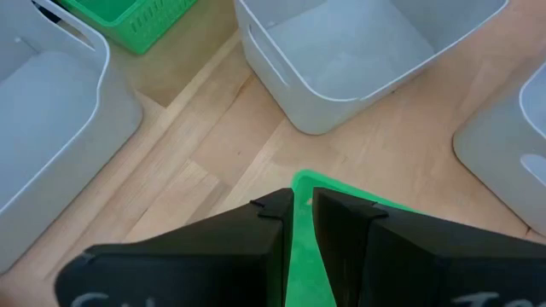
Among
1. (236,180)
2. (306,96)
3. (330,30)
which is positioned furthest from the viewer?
(330,30)

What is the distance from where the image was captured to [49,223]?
8.29 inches

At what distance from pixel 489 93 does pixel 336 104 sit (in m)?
0.234

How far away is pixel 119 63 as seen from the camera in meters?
0.263

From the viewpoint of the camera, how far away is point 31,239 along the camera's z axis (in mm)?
202

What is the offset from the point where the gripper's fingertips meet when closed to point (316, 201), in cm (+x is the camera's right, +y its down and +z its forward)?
(0.5, -0.3, -1.0)

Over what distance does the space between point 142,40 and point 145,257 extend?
0.886ft

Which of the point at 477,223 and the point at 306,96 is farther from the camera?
the point at 477,223

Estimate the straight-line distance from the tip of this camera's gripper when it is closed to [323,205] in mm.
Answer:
20

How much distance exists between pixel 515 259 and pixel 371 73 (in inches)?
11.44

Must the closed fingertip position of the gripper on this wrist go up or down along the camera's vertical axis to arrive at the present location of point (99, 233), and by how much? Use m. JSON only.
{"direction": "down", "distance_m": 0.043}

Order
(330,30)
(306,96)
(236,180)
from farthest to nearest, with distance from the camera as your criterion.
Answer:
(330,30) → (236,180) → (306,96)

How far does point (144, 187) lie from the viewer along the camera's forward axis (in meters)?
0.235

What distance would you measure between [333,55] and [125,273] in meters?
0.301

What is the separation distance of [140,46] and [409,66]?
280mm

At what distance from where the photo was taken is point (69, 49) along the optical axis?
23.8 cm

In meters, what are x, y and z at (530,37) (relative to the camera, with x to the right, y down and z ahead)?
(0.320, -0.150, 0.344)

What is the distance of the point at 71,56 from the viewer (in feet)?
0.829

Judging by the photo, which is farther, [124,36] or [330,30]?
[330,30]

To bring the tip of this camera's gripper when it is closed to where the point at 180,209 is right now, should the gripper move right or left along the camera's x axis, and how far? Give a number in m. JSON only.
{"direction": "left", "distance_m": 0.091}

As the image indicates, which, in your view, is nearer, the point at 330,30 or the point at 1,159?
the point at 1,159

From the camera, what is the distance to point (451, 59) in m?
0.317

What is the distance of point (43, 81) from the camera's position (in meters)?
0.249

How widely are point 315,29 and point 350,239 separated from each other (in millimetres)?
287

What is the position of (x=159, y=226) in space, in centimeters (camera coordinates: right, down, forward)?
(-9.5, 5.8, 22.8)

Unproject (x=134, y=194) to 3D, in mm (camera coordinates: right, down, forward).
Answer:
(-119, 32, 232)

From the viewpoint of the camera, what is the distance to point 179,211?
0.233 metres
